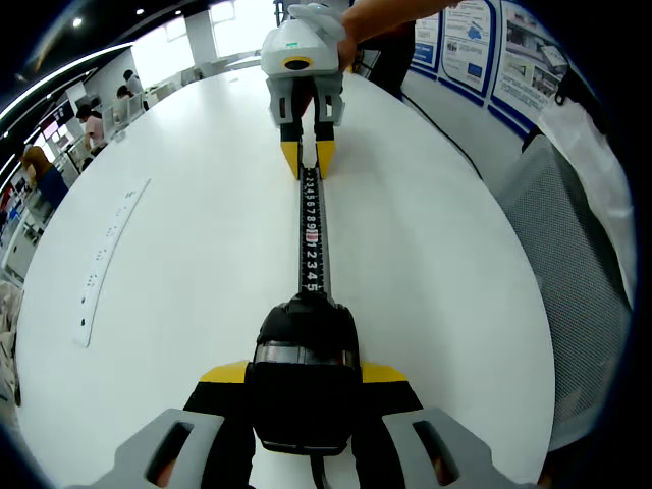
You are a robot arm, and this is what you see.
Find how much deeper the spot at pixel 336,99 is than the spot at pixel 283,335 in this image. Roughly is fine. -> roughly 11 centimeters
Find the depth of the tape measure seen at 307,351. Roughly is fine. -> roughly 8 centimeters
What distance separates the spot at pixel 433,164 from the camera? Roughly is fine. -> roughly 28 centimeters
Does the spot at pixel 264,304 appear closer to the camera than the spot at pixel 372,178 in this picture? Reply YES or NO. -> YES
